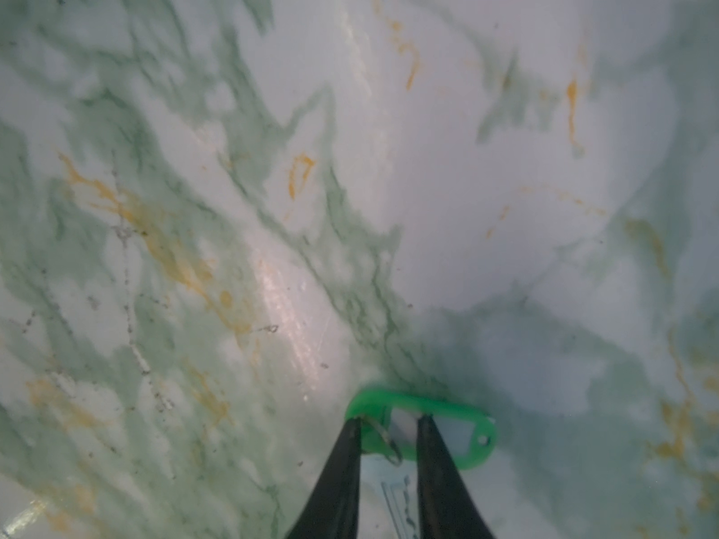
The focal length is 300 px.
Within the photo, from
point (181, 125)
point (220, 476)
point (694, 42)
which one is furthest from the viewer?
point (220, 476)

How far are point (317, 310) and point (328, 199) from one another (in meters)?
0.033

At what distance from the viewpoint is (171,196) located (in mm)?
97

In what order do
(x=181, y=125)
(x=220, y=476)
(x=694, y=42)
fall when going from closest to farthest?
1. (x=694, y=42)
2. (x=181, y=125)
3. (x=220, y=476)

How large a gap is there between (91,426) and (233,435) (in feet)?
0.194

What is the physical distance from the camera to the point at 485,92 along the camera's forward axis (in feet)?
0.236

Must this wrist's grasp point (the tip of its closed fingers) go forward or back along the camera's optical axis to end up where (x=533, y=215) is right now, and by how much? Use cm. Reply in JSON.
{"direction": "back", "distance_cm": 1.8}

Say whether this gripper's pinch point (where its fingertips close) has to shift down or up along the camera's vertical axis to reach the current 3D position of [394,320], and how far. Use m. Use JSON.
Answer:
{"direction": "up", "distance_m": 0.033}

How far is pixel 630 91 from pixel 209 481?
180 millimetres

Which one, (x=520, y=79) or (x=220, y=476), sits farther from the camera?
(x=220, y=476)

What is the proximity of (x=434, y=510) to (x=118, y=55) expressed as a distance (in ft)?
0.442

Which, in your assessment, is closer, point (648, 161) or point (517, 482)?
point (648, 161)

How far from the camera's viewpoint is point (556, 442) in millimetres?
93

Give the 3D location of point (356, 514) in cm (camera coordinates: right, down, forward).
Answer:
(0.0, 6.3, 8.5)

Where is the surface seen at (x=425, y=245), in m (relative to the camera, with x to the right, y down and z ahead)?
(0.019, -0.007, 0.085)

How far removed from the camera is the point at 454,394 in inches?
3.75

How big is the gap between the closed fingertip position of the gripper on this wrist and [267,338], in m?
0.047

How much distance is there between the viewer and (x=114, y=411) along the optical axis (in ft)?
0.411

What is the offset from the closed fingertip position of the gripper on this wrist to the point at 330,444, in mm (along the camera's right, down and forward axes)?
(-18, 10, 14)

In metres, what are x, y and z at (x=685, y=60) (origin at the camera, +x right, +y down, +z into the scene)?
(0.075, -0.046, 0.062)

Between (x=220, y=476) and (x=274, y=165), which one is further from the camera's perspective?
(x=220, y=476)

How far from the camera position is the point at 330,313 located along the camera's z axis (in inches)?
3.80

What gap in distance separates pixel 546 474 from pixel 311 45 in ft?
0.460

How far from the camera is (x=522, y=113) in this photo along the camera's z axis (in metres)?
0.071

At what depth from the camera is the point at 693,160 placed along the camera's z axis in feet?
0.217

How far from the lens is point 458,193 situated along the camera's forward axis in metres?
0.079

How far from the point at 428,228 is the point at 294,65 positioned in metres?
0.054
